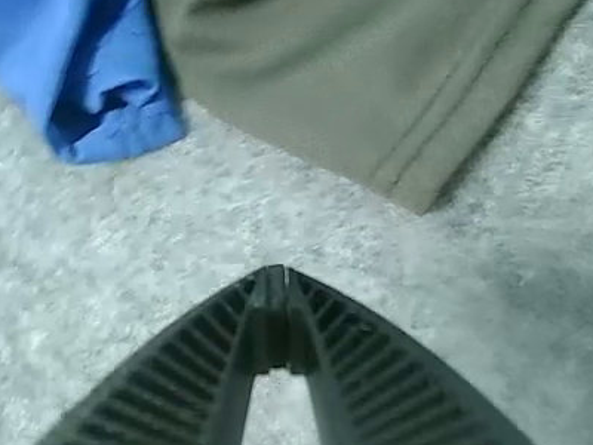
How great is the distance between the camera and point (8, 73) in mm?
229

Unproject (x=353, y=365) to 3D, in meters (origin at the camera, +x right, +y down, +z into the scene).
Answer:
(0.009, 0.022, 0.105)

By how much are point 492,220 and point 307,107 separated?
0.212 feet

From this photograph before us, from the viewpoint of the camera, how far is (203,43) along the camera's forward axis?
0.709ft

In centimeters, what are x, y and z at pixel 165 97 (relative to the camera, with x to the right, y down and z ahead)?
(-4.4, -4.2, 22.3)

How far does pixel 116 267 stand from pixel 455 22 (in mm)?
134

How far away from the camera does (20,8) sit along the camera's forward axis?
0.22m

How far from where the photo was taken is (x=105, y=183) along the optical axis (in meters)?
0.23

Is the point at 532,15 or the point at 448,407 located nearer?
the point at 448,407

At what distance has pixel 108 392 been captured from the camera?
0.10 meters

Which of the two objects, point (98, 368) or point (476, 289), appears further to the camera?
point (98, 368)

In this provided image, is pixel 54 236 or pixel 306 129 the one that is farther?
pixel 54 236

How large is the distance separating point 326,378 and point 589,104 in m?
0.13

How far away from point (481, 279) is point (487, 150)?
0.125 feet

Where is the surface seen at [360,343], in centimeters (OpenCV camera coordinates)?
(1.1, 2.0, 11.0)

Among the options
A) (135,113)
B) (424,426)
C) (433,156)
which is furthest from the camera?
(135,113)

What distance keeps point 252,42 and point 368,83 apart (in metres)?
0.04

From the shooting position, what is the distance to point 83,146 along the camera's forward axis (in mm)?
223

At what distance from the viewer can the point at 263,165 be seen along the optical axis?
0.712 feet

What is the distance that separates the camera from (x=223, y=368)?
0.11 metres

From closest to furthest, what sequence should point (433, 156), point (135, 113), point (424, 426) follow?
point (424, 426) → point (433, 156) → point (135, 113)

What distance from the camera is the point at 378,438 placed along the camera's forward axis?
90 millimetres

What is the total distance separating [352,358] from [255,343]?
2.2 cm
